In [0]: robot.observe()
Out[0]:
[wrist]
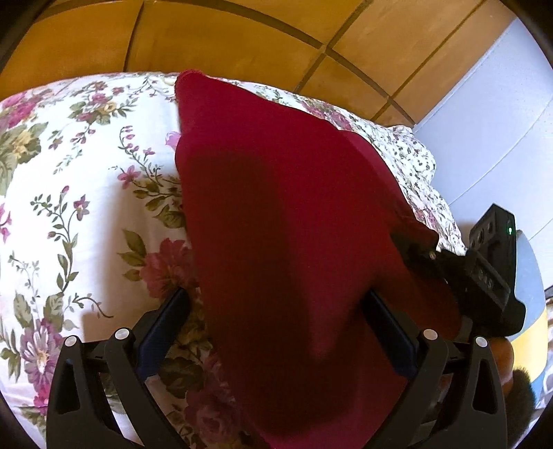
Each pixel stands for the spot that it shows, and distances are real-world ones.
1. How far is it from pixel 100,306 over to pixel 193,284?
approx. 5.7 cm
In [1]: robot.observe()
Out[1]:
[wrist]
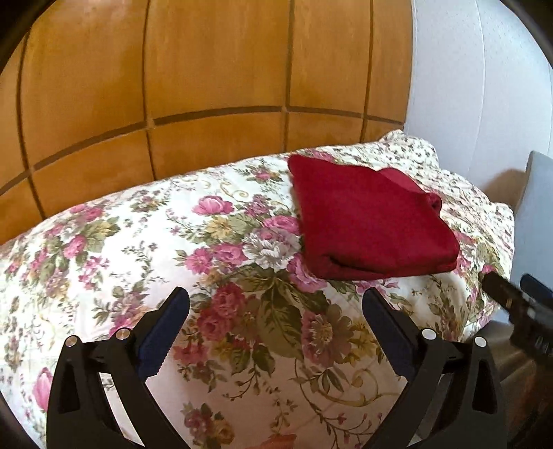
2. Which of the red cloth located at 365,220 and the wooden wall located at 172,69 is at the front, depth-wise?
the red cloth
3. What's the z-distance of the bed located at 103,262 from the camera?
approx. 22.4 cm
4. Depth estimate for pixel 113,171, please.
approx. 40.7 cm
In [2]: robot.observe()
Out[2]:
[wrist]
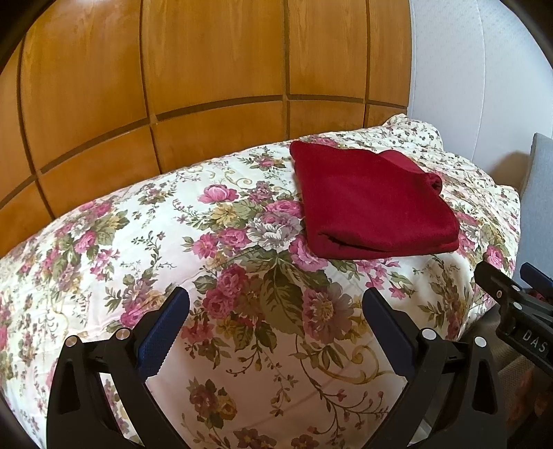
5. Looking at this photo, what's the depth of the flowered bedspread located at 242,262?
approx. 22.8 cm
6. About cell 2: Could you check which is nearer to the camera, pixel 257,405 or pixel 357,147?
pixel 257,405
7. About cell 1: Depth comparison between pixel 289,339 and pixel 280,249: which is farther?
pixel 280,249
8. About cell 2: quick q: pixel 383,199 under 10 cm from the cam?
no
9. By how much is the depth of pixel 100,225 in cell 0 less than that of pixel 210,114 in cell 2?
38.4 cm
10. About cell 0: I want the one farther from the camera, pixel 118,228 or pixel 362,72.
pixel 362,72
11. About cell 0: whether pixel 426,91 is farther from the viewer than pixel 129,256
yes
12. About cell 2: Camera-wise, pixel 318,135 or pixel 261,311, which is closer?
pixel 261,311
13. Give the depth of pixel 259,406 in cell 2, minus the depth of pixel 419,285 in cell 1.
-9.2 cm
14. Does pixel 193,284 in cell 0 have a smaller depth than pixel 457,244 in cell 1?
yes
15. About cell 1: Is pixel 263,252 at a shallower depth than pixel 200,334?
no
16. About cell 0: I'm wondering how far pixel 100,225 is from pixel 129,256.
approx. 3.1 cm
